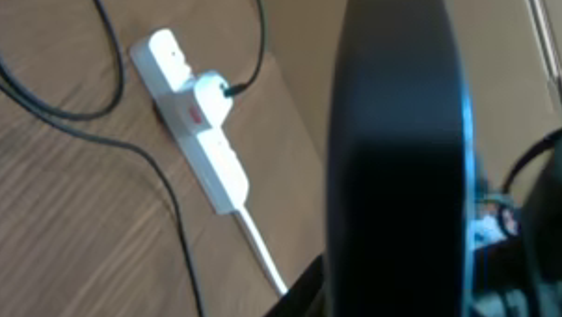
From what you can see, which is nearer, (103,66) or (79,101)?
(79,101)

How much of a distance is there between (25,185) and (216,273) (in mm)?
250

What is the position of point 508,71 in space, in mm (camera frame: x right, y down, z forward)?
(379, -142, 955)

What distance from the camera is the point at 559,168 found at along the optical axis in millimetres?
286

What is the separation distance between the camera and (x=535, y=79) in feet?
3.123

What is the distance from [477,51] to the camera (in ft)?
3.109

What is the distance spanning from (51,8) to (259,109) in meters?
0.399

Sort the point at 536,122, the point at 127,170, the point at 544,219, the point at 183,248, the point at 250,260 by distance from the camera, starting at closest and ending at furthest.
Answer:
the point at 544,219 → the point at 127,170 → the point at 183,248 → the point at 250,260 → the point at 536,122

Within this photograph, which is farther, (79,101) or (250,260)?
(250,260)

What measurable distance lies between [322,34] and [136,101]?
18.09 inches

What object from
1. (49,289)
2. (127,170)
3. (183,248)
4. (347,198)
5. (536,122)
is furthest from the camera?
(536,122)

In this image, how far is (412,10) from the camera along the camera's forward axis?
6.8cm

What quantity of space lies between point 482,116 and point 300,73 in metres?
0.322

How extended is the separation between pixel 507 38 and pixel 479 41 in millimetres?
46

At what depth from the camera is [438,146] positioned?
0.170 feet

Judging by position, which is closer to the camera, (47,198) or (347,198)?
(347,198)

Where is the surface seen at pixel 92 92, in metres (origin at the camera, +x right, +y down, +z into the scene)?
(-0.156, -0.058, 0.547)

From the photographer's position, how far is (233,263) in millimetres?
694

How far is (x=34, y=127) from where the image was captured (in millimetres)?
476

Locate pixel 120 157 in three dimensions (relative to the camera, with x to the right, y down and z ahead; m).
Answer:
(-0.135, -0.003, 0.559)

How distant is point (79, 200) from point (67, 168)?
0.025 meters

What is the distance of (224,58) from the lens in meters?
0.824

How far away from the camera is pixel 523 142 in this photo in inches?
39.81
